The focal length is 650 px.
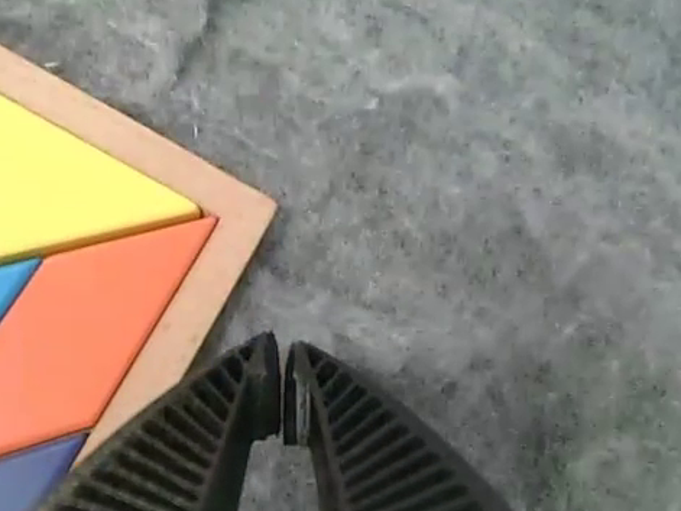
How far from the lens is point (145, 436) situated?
0.098 m

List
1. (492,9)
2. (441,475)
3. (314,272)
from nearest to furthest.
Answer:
(441,475) → (314,272) → (492,9)

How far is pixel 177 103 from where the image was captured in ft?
0.515

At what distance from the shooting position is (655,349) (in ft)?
0.541

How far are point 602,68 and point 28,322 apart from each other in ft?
0.530

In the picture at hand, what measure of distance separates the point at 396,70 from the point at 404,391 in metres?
0.083

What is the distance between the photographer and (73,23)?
158mm

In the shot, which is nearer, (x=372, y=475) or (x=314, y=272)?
(x=372, y=475)

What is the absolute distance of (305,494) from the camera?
0.139m

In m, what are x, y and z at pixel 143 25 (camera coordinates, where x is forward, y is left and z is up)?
(0.161, 0.049, 0.057)

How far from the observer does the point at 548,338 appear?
0.160 meters

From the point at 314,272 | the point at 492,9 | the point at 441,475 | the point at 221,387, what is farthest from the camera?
the point at 492,9

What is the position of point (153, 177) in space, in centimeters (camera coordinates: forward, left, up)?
(14.7, 4.2, 1.8)

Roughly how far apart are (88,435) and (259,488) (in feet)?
0.120

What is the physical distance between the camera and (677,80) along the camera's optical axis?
0.622 ft

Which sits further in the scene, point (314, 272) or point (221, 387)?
point (314, 272)

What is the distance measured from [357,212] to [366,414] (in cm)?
6.1

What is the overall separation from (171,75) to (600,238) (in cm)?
11.6

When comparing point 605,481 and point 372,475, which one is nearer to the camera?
point 372,475

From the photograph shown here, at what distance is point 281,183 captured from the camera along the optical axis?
6.16 inches

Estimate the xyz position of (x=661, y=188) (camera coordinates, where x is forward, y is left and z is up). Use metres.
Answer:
(0.178, -0.087, 0.018)

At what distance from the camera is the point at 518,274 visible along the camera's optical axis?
0.533 ft

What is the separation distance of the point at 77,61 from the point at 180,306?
0.215ft
